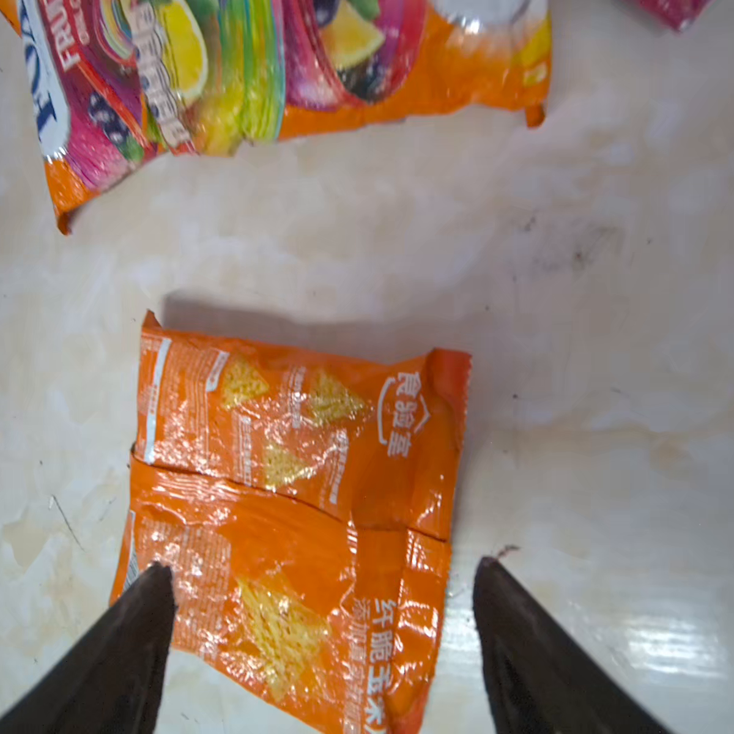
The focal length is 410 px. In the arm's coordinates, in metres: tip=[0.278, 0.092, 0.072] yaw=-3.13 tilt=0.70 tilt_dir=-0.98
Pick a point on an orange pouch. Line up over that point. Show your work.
Orange pouch: at (297, 452)
Spot straight below the gripper: (373, 538)
Offset right in the image ≈ -0.026 m
Offset up in the image ≈ 0.024 m
Image right, in the arm's axes = (cos(yaw), sin(yaw)) = (cos(-3.13), sin(-3.13)) = (-1.000, -0.012)
Image up, in the arm's axes = (-sin(yaw), cos(yaw)) = (0.012, -1.000)
Move = offset right * image right + offset up * image up = -0.026 * (-1.000, -0.012) + 0.024 * (0.012, -1.000) = (0.026, -0.024) m
Target = tip + move = (0.278, 0.092) + (0.026, -0.024) = (0.304, 0.068) m
Distance to move = sqrt(0.026^2 + (-0.024)^2) = 0.035 m
Lined up already (within 0.02 m)? 0.035 >= 0.02, so no
